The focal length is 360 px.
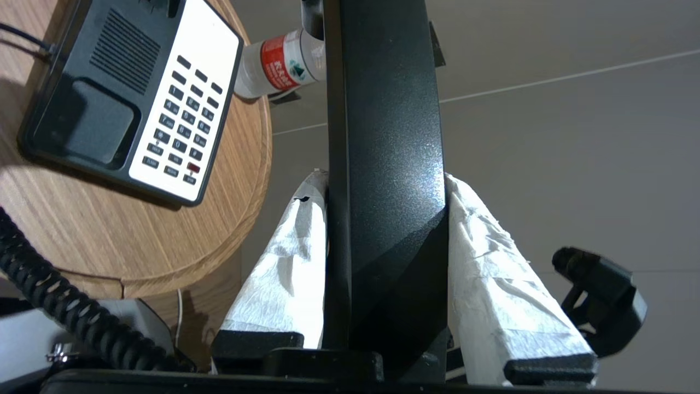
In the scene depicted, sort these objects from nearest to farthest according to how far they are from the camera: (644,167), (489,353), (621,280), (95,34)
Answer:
(489,353) → (621,280) → (95,34) → (644,167)

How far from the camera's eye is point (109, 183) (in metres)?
0.311

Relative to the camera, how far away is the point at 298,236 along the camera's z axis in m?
0.084

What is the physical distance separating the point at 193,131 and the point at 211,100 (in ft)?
0.141

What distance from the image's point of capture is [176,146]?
1.105 ft

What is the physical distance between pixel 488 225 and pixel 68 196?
12.91 inches

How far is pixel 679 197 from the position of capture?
0.785 m

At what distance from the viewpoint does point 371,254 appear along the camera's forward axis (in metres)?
0.093

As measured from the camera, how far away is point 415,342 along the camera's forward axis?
0.092 m

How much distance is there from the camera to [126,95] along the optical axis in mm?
293

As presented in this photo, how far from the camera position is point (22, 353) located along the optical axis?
0.516 metres

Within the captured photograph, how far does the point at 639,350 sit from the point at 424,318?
96.3 cm

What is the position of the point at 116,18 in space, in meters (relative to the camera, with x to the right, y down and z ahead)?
(-0.196, -0.153, 0.293)

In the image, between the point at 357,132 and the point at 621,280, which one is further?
the point at 621,280

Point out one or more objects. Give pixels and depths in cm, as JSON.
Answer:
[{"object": "long black plastic phone handset", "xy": [383, 163], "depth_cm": 9.6}]

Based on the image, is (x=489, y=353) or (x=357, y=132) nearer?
(x=489, y=353)

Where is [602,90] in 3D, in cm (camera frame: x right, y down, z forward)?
(61.9, -27.7, 87.5)
